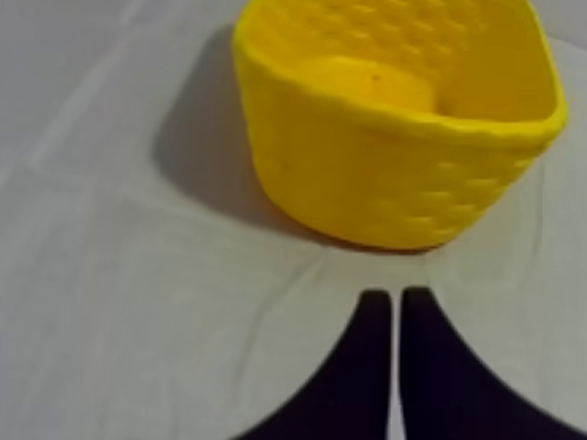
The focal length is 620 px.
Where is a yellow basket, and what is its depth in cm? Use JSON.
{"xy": [385, 83], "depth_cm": 51.4}
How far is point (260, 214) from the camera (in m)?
0.38
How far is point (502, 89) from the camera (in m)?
0.43
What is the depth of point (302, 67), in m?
0.49
